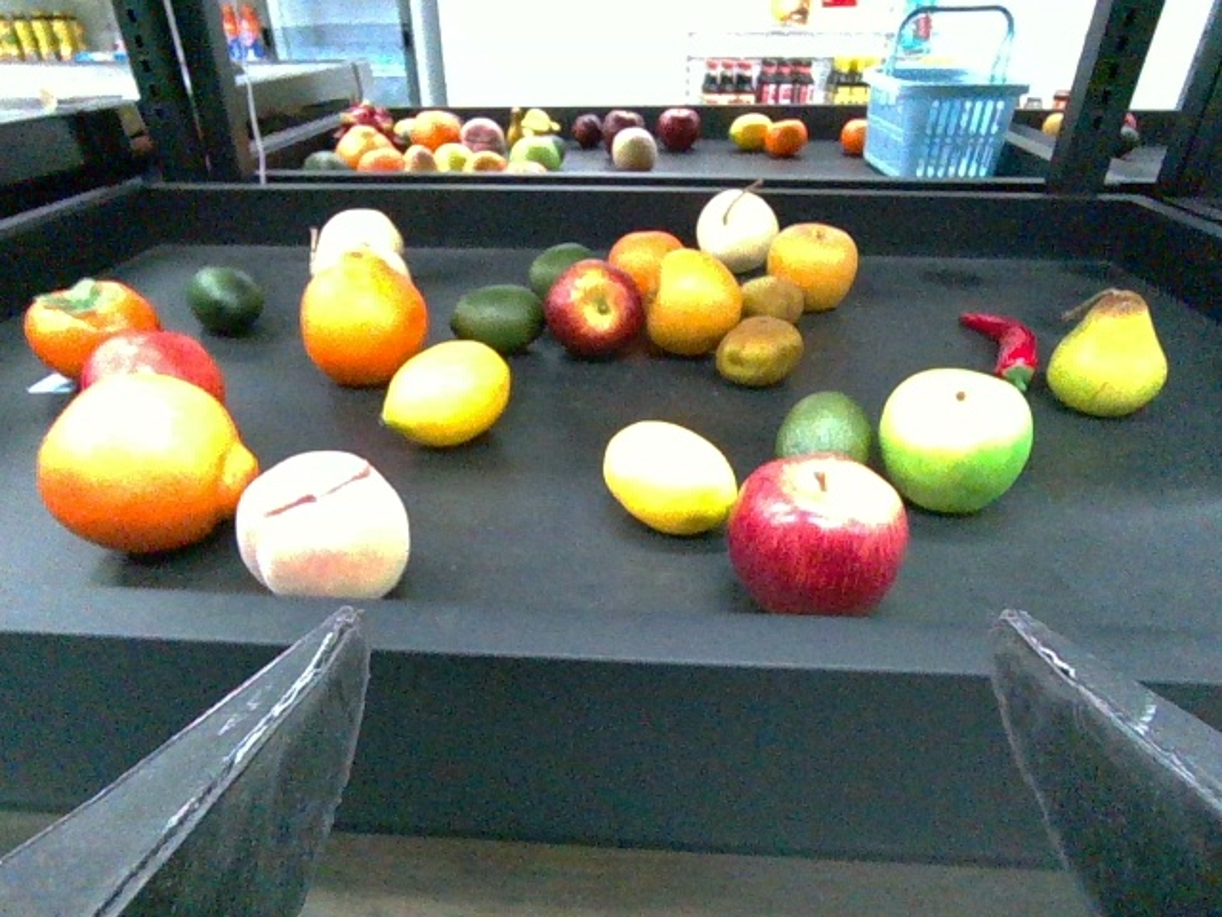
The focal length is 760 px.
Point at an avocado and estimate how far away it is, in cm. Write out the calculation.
Pixel: (825, 426)
Opposite edges: (783, 421), (868, 429)
Apparent size = √((868 − 783)² + (429 − 421)²) = 85 px
Actual size ≈ 5.3 cm
Depth = focal length × actual size ÷ apparent size = 760 × 5.3 ÷ 85 = 47.4 cm
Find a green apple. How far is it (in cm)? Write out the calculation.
Pixel: (955, 436)
Opposite edges: (878, 422), (1028, 459)
Apparent size = √((1028 − 878)² + (459 − 422)²) = 154 px
Actual size ≈ 8.5 cm
Depth = focal length × actual size ÷ apparent size = 760 × 8.5 ÷ 154 = 41.9 cm
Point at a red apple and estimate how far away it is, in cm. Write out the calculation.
Pixel: (820, 533)
Opposite edges: (726, 529), (907, 536)
Apparent size = √((907 − 726)² + (536 − 529)²) = 181 px
Actual size ≈ 8.2 cm
Depth = focal length × actual size ÷ apparent size = 760 × 8.2 ÷ 181 = 34.4 cm
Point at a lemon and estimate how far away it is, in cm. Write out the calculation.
Pixel: (669, 476)
Opposite edges: (646, 524), (692, 430)
Apparent size = √((692 − 646)² + (524 − 430)²) = 105 px
Actual size ≈ 6.2 cm
Depth = focal length × actual size ÷ apparent size = 760 × 6.2 ÷ 105 = 44.9 cm
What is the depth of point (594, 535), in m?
0.432
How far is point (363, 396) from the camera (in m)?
0.595
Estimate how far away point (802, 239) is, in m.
0.730
